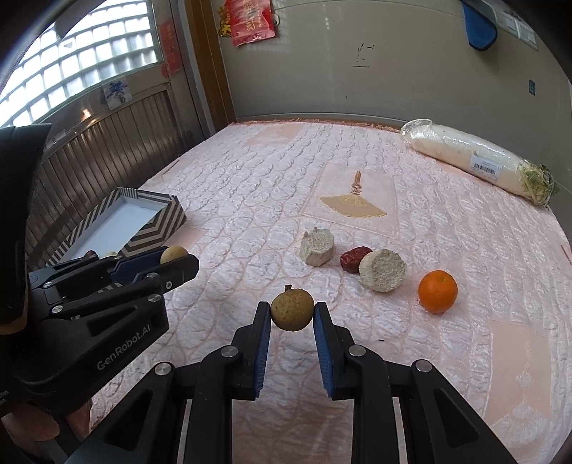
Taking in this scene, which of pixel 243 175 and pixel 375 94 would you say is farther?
pixel 375 94

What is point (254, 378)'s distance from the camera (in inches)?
2.67

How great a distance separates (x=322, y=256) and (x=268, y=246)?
57 millimetres

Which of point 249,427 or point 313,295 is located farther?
point 313,295

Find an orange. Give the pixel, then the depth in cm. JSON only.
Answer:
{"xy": [437, 291], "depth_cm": 12.7}

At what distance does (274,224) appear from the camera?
0.228 m

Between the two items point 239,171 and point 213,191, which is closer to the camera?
point 213,191

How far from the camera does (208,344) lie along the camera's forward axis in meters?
0.147

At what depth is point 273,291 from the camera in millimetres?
172

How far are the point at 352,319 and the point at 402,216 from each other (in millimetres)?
134

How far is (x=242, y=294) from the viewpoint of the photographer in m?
0.173

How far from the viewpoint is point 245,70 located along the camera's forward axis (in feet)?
1.782

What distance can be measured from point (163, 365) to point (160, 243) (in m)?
0.197

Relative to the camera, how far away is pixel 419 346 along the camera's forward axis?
0.404 feet

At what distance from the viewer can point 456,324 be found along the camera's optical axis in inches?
4.94

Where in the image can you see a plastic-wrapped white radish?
(476, 161)

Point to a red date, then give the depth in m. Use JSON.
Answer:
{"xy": [353, 259], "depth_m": 0.167}

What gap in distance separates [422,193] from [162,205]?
0.341m

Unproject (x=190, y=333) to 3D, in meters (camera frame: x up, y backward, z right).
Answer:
(-0.063, -0.154, -0.076)

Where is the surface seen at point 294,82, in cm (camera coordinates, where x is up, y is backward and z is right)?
(53.1, -53.3, 2.3)
